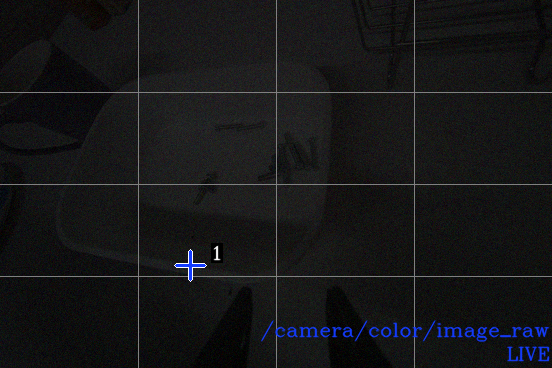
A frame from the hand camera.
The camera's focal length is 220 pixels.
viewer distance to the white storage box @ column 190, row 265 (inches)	5.6
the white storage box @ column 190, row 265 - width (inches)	6.8
